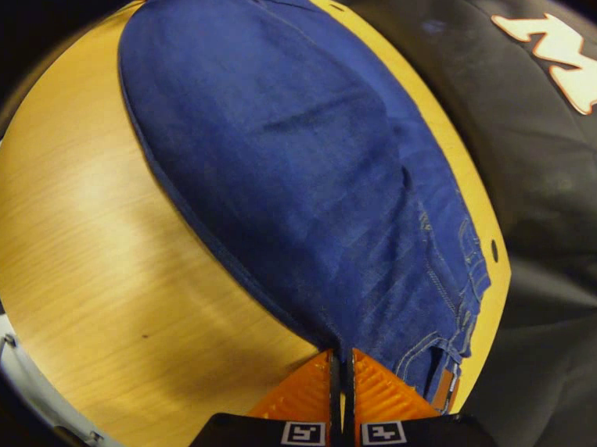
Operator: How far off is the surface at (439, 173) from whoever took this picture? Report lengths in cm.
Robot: Roughly 28.7 centimeters
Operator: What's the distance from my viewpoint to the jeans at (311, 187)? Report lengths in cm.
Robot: Roughly 15.5 centimeters
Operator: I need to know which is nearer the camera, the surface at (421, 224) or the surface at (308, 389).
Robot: The surface at (308, 389)
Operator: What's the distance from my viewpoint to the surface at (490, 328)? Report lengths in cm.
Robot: Roughly 30.1 centimeters
